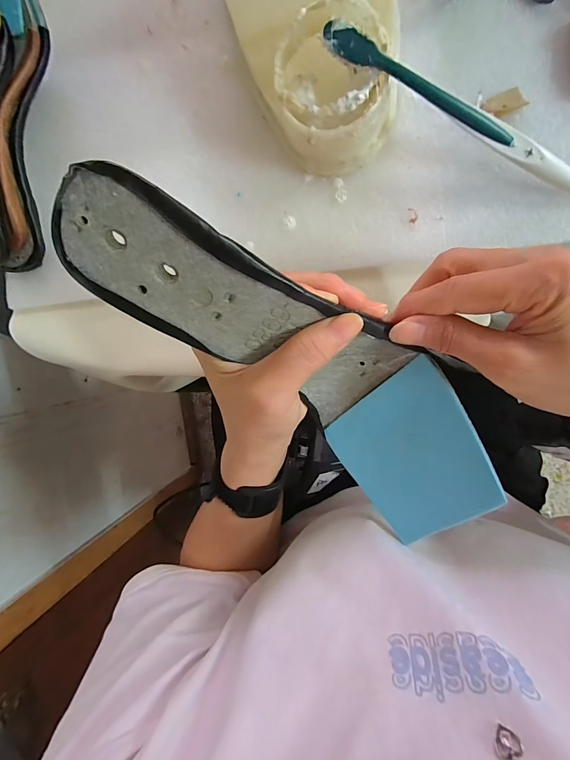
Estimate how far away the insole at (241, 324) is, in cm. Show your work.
Endpoints: (67, 171), (496, 511)
Real span: about 27.4 cm
Span in pixels = sqrt((496 - 67)^2 + (511 - 171)^2) = 547 px
Focal length: about 340 px
Distance from the camera = focal length * real span / span in pixels = 340 * 27.4 / 547 = 17.0 cm
